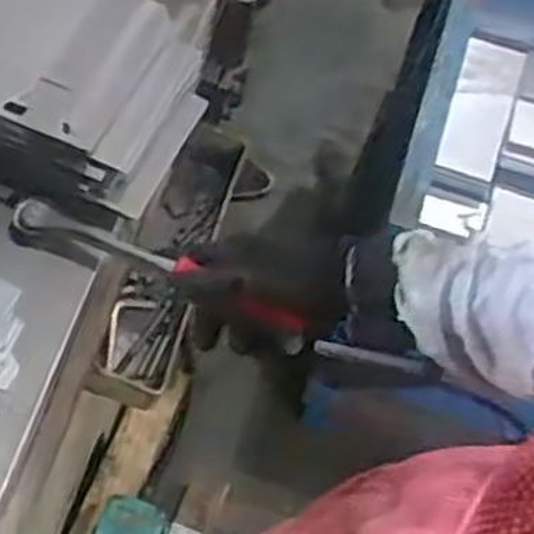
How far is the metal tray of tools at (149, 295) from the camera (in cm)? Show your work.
Edge pixels: (212, 129), (120, 403)
Actual span: about 28.9 cm
Span in the image = sqrt((212 - 120)^2 + (403 - 129)^2) = 289 px
Focal length: about 950 px
Distance = focal length * actual span / span in the image = 950 * 28.9 / 289 = 95.0 cm
